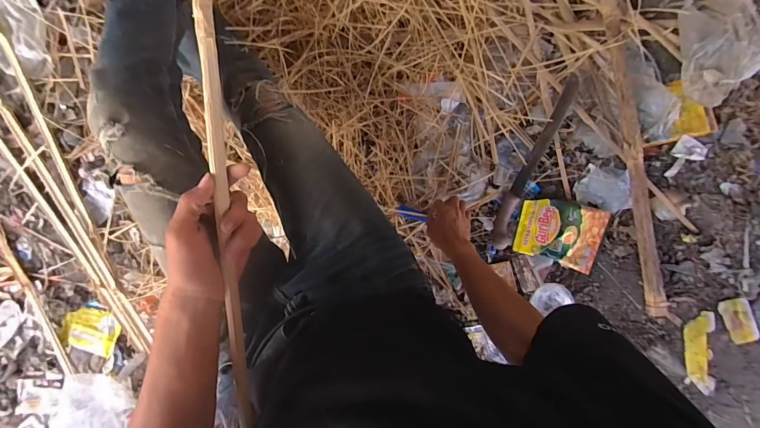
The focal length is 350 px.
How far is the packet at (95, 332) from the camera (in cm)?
90.3
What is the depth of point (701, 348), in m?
0.749
